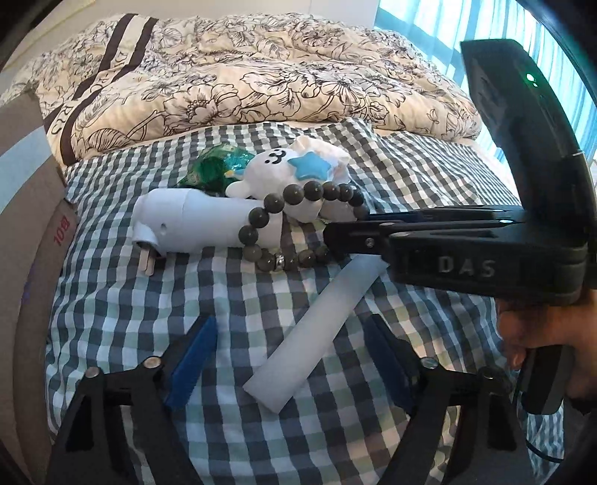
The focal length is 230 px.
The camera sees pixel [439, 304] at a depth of 13.9 cm.
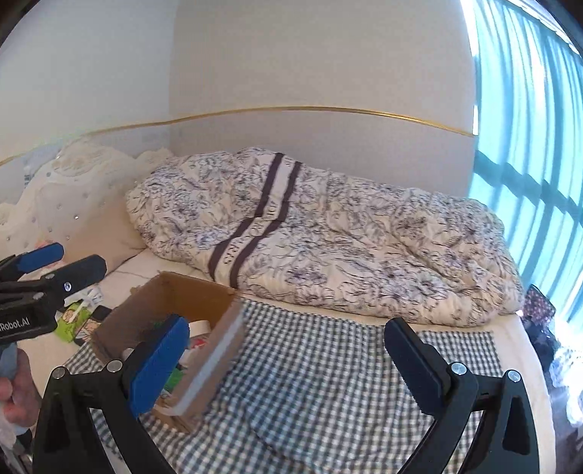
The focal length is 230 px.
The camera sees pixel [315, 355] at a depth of 47.2 cm.
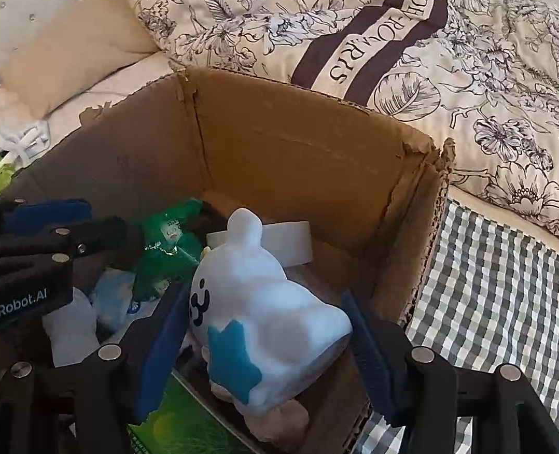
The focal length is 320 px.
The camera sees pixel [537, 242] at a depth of 28.6 cm.
